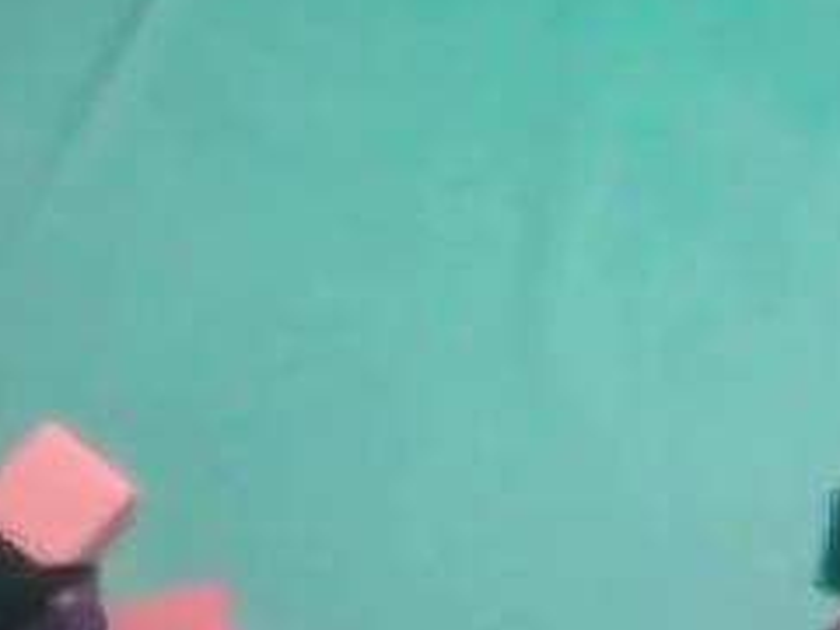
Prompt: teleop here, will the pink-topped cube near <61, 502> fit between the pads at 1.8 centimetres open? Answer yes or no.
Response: No.

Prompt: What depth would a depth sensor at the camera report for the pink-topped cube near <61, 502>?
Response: ~44.0 centimetres.

